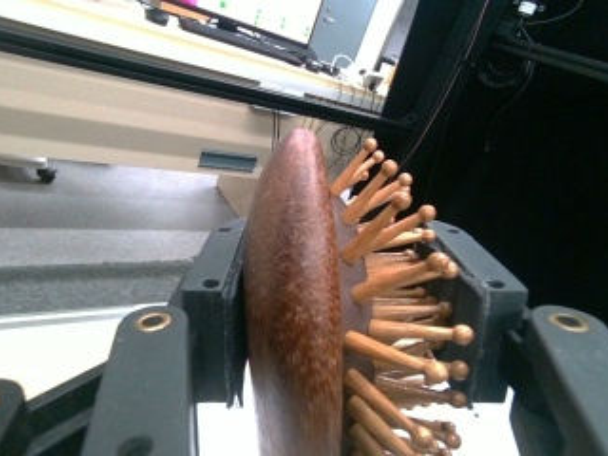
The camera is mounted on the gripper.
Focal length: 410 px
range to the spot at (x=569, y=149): 44.7 in.
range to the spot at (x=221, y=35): 52.9 in.
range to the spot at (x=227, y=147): 55.5 in.
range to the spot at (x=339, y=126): 61.3 in.
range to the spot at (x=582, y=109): 43.5 in.
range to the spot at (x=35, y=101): 41.8 in.
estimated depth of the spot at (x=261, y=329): 2.9 in.
